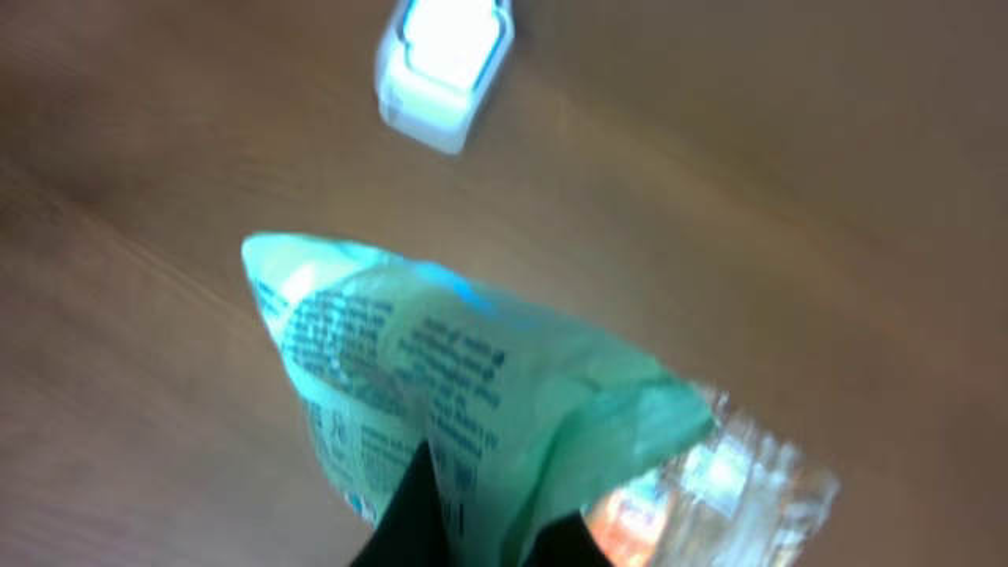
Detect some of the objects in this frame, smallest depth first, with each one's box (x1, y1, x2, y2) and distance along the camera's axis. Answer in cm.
1. clear plastic packet: [586, 389, 839, 567]; 40.7 cm
2. white plastic container: [375, 0, 513, 154]; 43.9 cm

